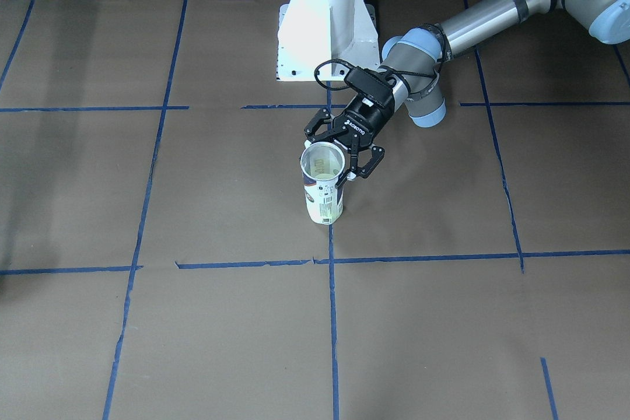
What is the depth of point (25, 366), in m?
0.729
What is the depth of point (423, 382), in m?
0.747
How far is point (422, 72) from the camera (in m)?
0.733
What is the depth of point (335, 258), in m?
0.838
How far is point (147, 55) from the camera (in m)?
1.030
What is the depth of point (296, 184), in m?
0.901
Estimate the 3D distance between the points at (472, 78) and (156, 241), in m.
0.859
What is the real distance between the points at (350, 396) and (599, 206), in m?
0.688
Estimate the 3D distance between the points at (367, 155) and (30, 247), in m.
0.712
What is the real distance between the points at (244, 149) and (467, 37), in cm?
55.0
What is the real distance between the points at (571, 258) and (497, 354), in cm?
27.1
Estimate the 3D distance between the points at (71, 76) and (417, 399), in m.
1.094
